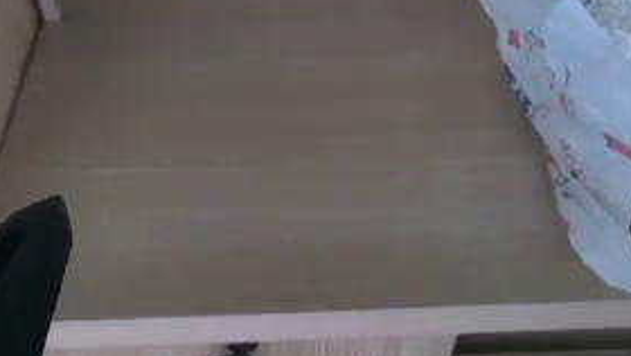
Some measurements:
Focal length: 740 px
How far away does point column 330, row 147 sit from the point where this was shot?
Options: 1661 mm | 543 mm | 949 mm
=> 543 mm
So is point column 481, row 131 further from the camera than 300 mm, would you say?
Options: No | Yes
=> Yes
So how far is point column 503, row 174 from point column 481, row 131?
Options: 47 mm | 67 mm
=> 47 mm
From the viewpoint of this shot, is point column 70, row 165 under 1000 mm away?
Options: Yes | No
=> Yes
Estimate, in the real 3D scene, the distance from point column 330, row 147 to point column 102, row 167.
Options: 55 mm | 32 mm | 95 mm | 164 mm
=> 164 mm
